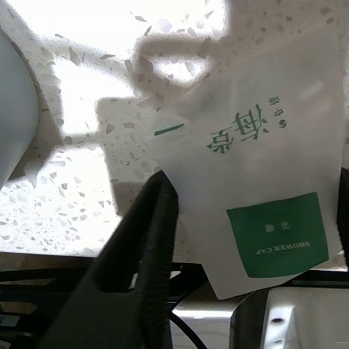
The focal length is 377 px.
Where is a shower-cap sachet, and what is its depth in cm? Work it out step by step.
Location: (260, 182)
Opposite edges: (233, 63), (313, 268)
Size in pixels = √((313 − 233)² + (268 − 63)²) = 220 px
Real size ≈ 7.5 cm
Distance = focal length × real size ÷ size in pixels = 377 × 7.5 ÷ 220 = 12.9 cm
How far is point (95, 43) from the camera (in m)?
0.109
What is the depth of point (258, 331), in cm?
34.2
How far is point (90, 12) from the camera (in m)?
0.104
